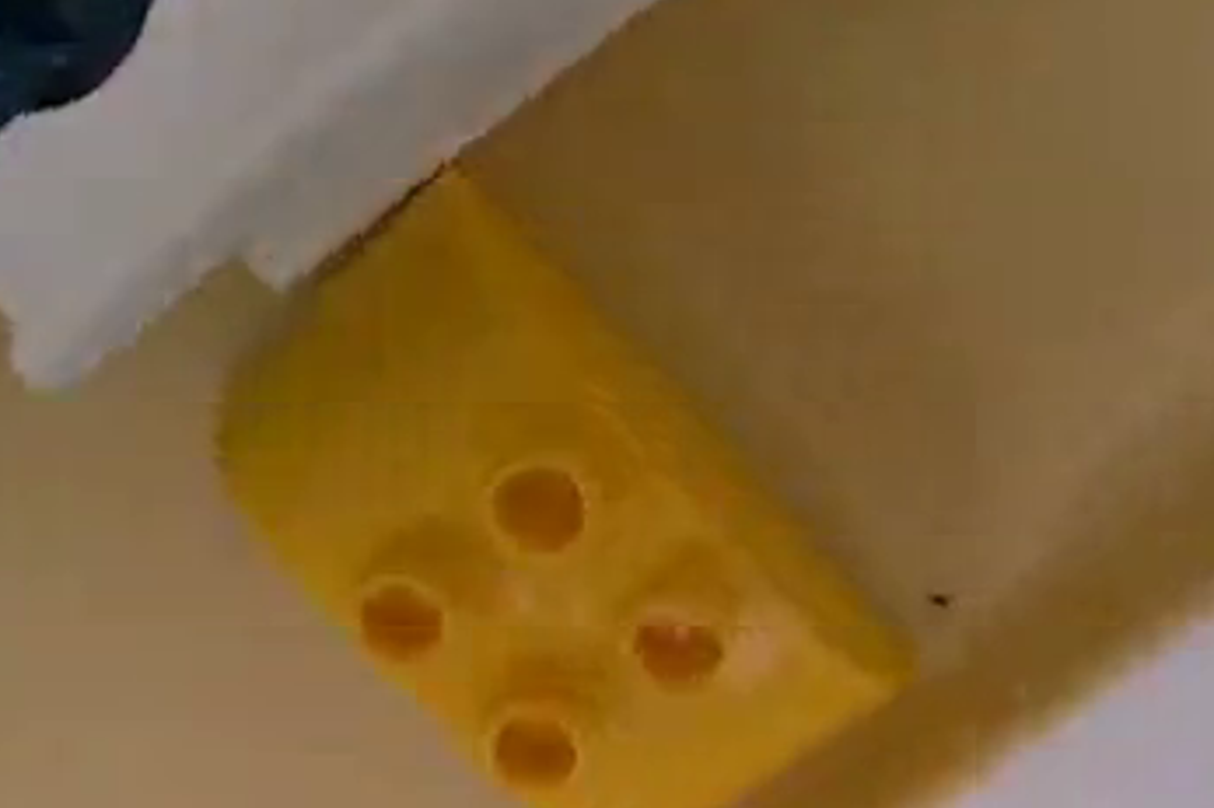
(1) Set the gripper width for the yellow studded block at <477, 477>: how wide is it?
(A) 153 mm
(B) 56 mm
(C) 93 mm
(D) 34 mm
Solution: (D)
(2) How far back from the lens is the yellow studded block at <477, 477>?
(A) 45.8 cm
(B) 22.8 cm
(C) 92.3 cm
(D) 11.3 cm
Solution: (D)
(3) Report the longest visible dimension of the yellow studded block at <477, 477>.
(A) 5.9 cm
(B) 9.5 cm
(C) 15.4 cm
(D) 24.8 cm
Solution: (A)
